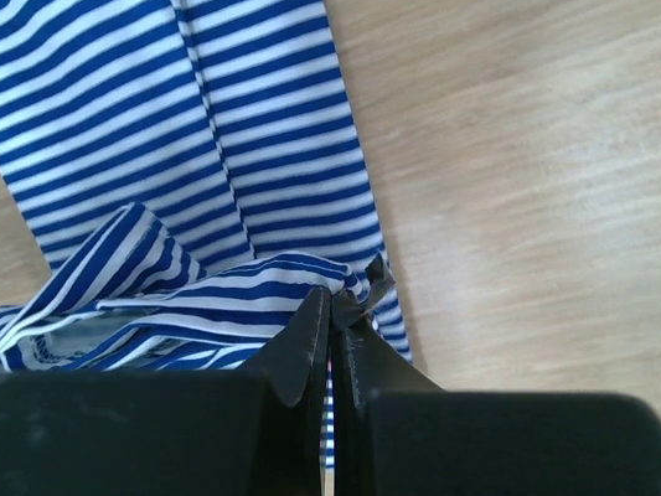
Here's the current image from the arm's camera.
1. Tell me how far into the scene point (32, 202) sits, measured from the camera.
24.5 cm
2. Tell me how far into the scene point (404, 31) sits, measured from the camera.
18.6 cm
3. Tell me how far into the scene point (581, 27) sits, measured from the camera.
17.4 cm
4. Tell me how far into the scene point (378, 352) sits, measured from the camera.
9.2 cm
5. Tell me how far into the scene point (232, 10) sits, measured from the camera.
18.9 cm
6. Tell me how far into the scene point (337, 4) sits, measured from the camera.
18.7 cm
